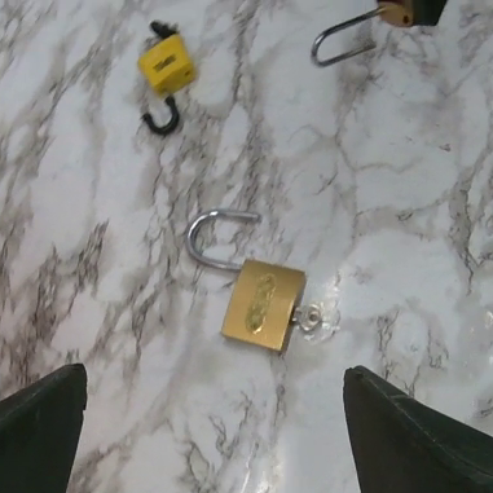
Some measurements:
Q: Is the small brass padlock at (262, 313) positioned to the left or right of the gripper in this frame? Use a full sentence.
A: The small brass padlock at (262, 313) lies to the gripper's right.
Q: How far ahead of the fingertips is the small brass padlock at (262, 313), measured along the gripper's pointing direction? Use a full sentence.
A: The approach-axis offset between the TCP and the small brass padlock at (262, 313) is 0.17 m.
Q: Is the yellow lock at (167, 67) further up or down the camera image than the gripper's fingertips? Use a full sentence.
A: In the camera image, the yellow lock at (167, 67) appears further up.
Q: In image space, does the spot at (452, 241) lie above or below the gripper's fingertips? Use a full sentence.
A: In the photo, the spot at (452, 241) is above the gripper's fingertips.
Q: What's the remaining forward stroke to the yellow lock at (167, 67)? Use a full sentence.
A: In the gripper's forward direction, the gap from the tips to the yellow lock at (167, 67) measures 0.40 m.
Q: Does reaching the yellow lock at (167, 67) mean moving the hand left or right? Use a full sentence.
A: From the hand's current position, the yellow lock at (167, 67) is to the left.
